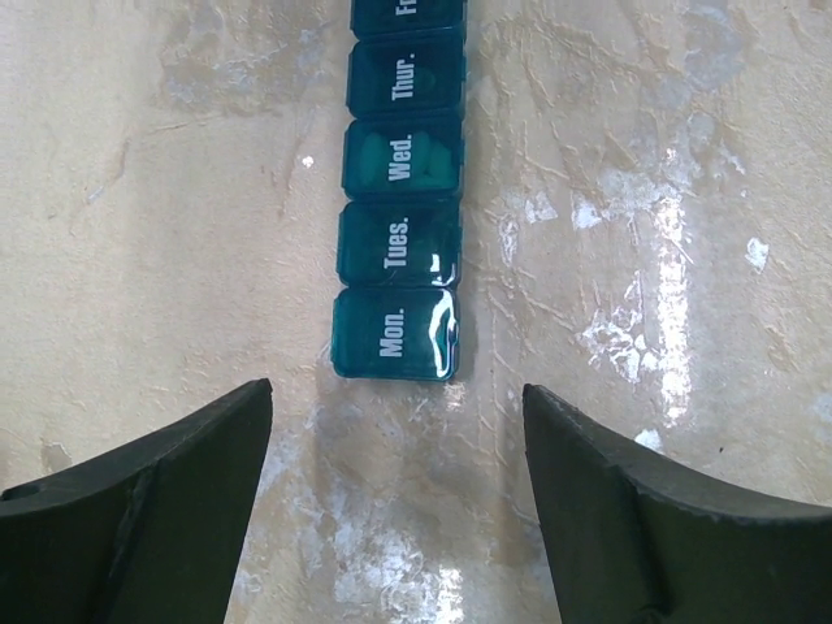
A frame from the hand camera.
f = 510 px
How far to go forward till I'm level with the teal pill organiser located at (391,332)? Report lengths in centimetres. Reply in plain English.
For the fingertips to be even with the teal pill organiser located at (391,332), the arm must advance 2.3 cm.
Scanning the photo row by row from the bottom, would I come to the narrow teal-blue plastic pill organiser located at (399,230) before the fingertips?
No.
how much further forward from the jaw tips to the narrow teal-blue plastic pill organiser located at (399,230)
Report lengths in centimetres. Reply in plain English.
The remaining forward travel before the fingers are even with the narrow teal-blue plastic pill organiser located at (399,230) is 4.9 cm.
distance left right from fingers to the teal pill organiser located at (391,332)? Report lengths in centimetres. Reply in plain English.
In the left-right direction, the teal pill organiser located at (391,332) is displaced from the claw by 0.2 cm left.
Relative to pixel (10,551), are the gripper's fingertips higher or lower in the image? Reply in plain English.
The gripper's fingertips are higher in the image.
